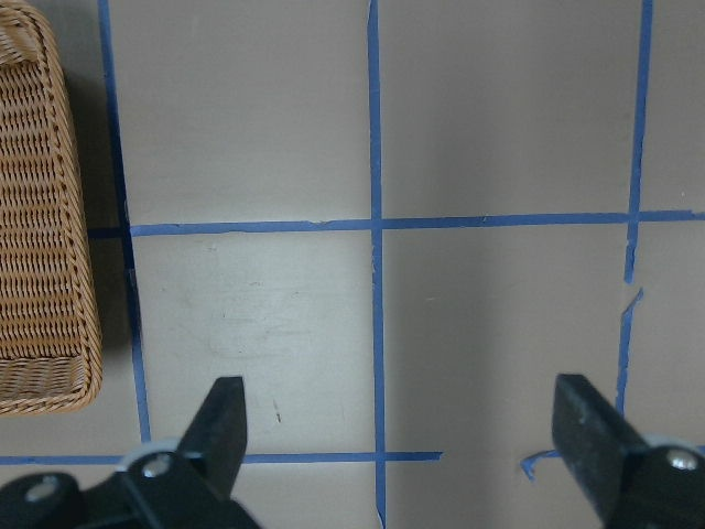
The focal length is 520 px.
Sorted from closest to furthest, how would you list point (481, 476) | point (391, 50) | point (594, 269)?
point (391, 50) → point (594, 269) → point (481, 476)

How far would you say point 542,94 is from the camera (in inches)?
18.07

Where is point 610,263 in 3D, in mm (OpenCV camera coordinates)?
(234, 1, 484)

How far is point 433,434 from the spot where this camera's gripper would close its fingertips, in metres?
0.385

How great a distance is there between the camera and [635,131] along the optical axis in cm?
46.3

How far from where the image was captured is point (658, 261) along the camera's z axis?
483 millimetres

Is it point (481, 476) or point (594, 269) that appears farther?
point (481, 476)

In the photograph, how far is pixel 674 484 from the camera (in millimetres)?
91

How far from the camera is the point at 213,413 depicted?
121 mm

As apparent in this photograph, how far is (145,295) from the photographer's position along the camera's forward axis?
1.627ft

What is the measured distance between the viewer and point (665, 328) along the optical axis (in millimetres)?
494

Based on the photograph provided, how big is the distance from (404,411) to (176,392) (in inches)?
8.95

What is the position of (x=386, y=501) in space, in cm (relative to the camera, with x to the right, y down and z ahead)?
(2.5, 24.6, 52.9)

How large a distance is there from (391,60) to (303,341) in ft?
0.893

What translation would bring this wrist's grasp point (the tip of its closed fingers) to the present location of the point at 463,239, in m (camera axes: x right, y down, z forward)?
(0.084, -0.060, 0.323)

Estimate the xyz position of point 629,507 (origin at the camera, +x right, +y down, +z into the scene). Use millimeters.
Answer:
(42, 38, 81)

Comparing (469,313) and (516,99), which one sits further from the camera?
(469,313)

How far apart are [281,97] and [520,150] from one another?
0.221 metres

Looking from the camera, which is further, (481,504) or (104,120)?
(481,504)

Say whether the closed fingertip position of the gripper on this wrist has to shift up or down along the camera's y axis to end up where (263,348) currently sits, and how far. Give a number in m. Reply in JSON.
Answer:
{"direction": "down", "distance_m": 0.045}

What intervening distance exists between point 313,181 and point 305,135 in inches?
1.65

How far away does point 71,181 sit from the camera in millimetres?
415

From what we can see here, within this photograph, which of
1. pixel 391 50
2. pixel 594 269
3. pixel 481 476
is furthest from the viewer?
pixel 481 476

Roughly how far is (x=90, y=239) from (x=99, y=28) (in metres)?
0.190

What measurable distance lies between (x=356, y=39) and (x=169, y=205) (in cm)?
22.8

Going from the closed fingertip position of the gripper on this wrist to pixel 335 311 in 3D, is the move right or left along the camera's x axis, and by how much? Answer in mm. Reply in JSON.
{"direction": "left", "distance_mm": 37}

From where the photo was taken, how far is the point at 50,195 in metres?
0.467
